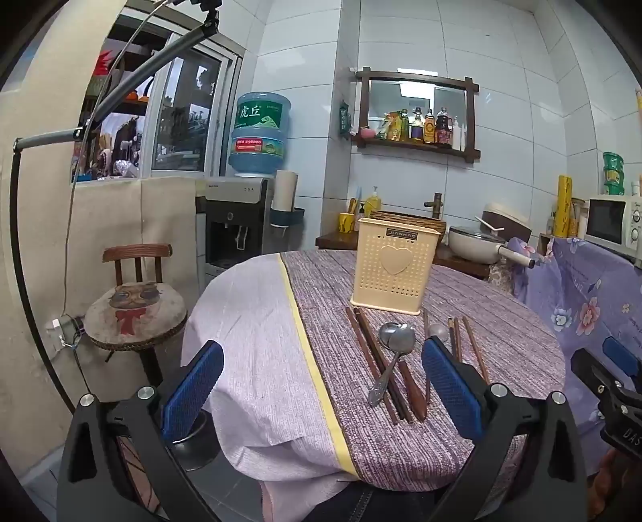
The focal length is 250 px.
<question>Along the viewing direction, how far away is pixel (492,310) (millimeters)? Number only.</question>
<answer>457</answer>
<question>Find which of pixel (260,259) and pixel (496,359) lies farther from the camera.</question>
<answer>pixel (260,259)</answer>
<question>What's the distance to pixel (363,248) from the camera position (millimeters)? Number only.</question>
<answer>412</answer>
<question>In terms of distance from the camera, does pixel (372,333) exceed pixel (302,360)? Write 1 for yes and 0 for no.</question>
<answer>1</answer>
<question>Does pixel (271,262) sit beyond the 920 millimeters mark from the camera? Write 1 for yes and 0 for no.</question>
<answer>0</answer>
<question>Can you measure pixel (363,248) to pixel (496,359) (millimeters)? Number only.</question>
<answer>286</answer>
<question>distance from pixel (372,333) to pixel (260,259) (millimeters)? Number only.</question>
<answer>402</answer>
<question>What's the spatial distance between pixel (302,360) and pixel (492,310) (millimeters)? Number only.</question>
<answer>448</answer>
